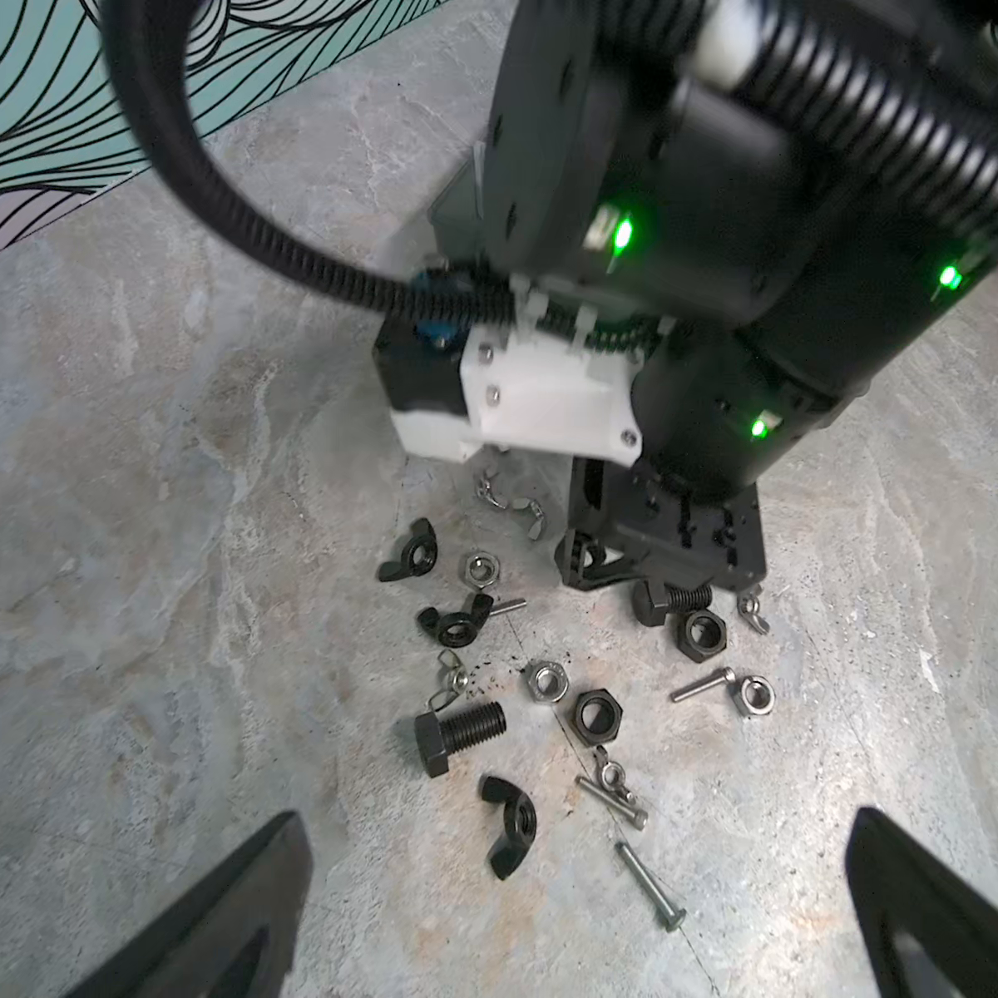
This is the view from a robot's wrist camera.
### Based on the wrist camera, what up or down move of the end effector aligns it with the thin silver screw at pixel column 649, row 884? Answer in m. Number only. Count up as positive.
-0.169

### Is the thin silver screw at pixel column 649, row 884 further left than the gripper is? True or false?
False

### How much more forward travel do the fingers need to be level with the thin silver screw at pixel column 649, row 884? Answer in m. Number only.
0.092

